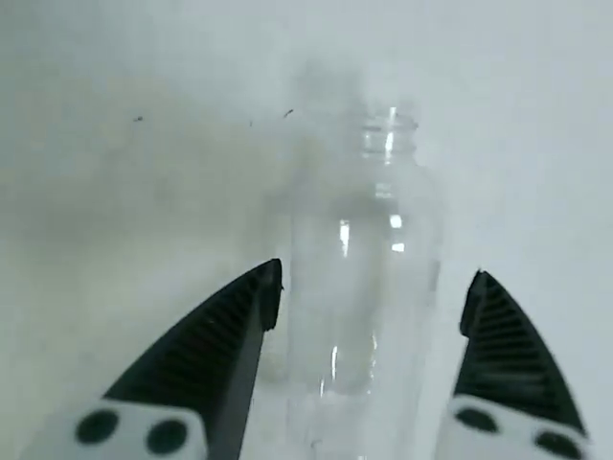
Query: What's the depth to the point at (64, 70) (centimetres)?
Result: around 12.2 centimetres
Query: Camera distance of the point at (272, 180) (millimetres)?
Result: around 138 millimetres
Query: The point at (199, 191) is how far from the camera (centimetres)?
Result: around 13.6 centimetres
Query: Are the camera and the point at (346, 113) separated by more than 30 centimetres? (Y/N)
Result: N
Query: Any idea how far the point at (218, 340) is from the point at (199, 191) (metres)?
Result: around 0.054 metres
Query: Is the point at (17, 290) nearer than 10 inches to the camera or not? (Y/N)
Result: Y
